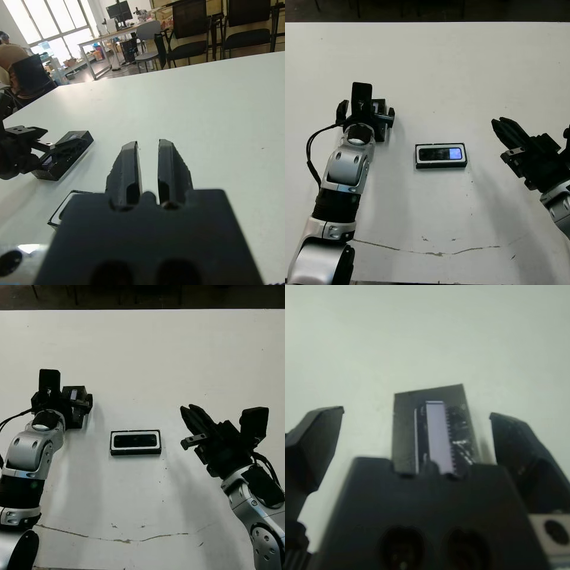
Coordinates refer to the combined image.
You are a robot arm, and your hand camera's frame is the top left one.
**Say the depth of pixel x=181, y=135. Answer in cm.**
around 31.1 cm

**Which is at less depth: pixel x=51, y=210 or pixel x=66, y=116?**
pixel x=51, y=210

**what depth is pixel x=151, y=57 at
Answer in cm.**
around 245.0 cm

**i need the depth for pixel x=40, y=36
Answer in cm.**
around 392.5 cm

**distance from camera to pixel x=111, y=109, in cm?**
around 51.0 cm

**What depth does the camera see pixel x=135, y=86 at, in cm?**
around 62.2 cm

